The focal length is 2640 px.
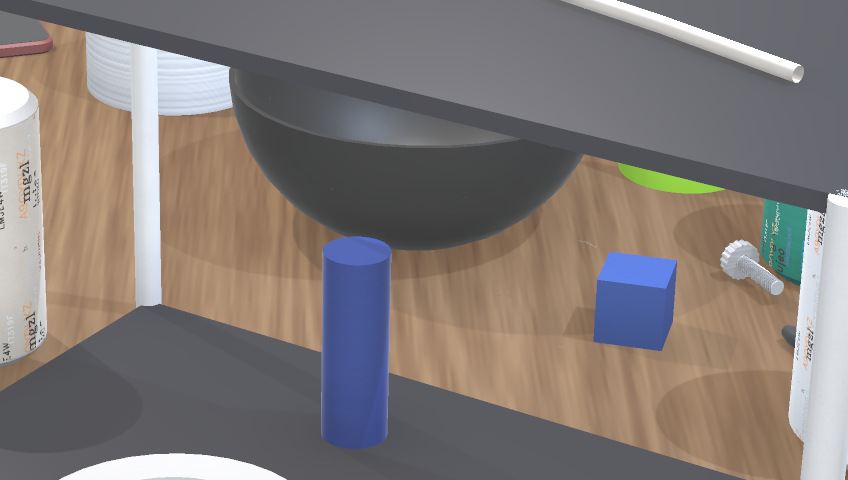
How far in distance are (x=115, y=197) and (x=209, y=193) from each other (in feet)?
0.161

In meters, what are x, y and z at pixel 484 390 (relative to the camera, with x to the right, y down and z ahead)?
(0.027, 0.068, 1.196)

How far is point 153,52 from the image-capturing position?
1.202m

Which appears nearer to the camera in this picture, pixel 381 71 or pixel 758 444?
pixel 381 71

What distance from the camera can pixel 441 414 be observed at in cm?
116.2

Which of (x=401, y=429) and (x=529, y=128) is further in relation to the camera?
(x=401, y=429)

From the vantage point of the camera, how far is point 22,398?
3.823ft

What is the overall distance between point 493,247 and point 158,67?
251mm

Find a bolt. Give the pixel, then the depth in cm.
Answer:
[747,265], 129.7 cm

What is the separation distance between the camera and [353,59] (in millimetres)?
787

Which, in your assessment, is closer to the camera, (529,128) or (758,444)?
(529,128)

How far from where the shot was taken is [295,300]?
50.22 inches

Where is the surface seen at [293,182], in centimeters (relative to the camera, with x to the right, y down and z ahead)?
(-6.4, -2.8, 129.2)

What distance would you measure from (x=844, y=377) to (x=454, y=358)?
1.696 ft

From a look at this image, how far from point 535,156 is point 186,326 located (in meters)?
0.188

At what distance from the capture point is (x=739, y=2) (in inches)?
33.15

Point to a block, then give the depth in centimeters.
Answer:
(635, 301), 122.9 centimeters

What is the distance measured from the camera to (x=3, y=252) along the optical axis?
1178 mm

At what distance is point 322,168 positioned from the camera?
1270 millimetres
